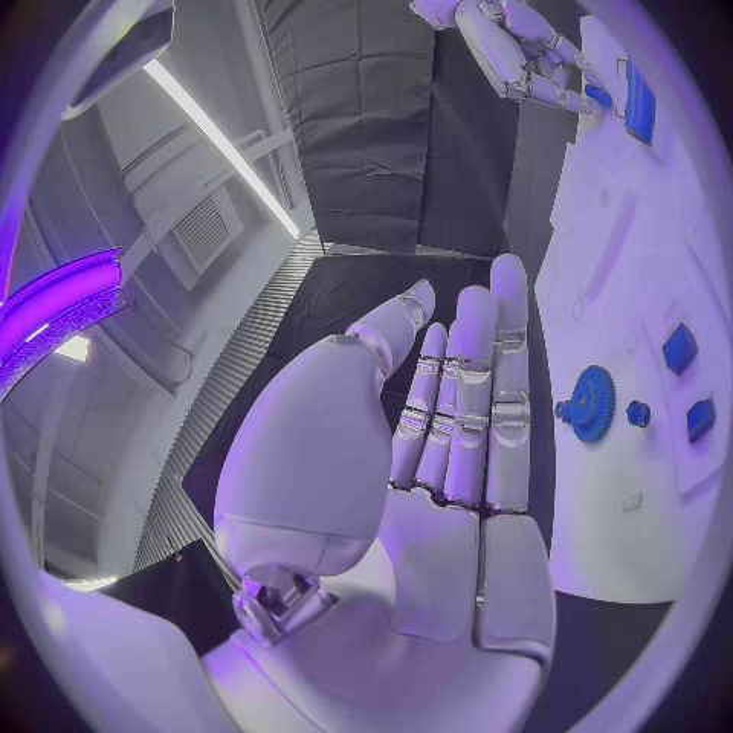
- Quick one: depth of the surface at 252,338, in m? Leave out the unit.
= 1.202
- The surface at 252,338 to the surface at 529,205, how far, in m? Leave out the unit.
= 1.421
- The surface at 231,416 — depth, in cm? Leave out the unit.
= 92.8
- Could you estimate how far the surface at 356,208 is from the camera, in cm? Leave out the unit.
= 106.1
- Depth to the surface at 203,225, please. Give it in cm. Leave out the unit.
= 125.4
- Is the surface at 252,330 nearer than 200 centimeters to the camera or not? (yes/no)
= Yes.
